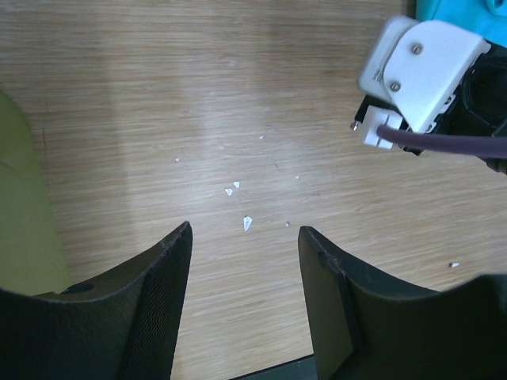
In 3D, how far are the fingertips from the turquoise t-shirt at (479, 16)? (Unit: centimeters) About 32.8 cm straight-line.
Please find the distance between the tiny white scrap at (247, 222) and the gripper's fingertips. (Unit: centimeters) It measures 17.9 cm.
